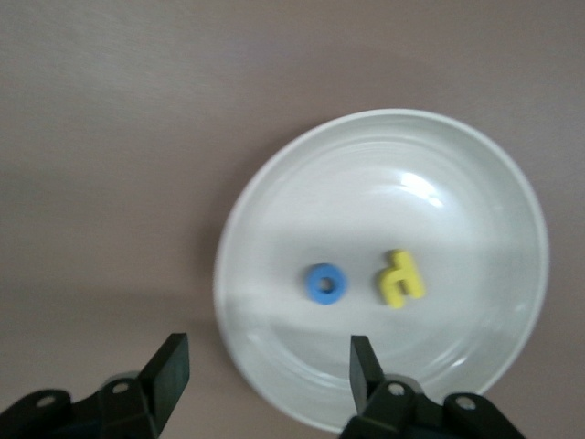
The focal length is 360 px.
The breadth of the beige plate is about 19.9 cm.
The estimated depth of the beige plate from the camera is 21.6 cm.
